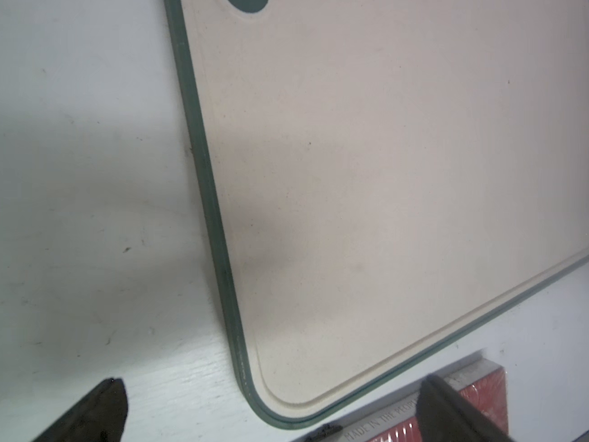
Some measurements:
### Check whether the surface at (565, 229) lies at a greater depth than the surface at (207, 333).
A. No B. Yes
B. Yes

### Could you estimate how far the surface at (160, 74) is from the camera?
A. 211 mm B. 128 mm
B. 128 mm

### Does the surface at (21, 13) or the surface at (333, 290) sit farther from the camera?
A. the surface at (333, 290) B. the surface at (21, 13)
A. the surface at (333, 290)

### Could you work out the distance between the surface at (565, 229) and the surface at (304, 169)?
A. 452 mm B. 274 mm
B. 274 mm

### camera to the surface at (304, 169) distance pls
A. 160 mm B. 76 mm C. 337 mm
A. 160 mm

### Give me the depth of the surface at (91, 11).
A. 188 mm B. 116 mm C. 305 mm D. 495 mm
B. 116 mm

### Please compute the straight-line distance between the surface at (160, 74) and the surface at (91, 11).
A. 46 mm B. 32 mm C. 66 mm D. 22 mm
B. 32 mm

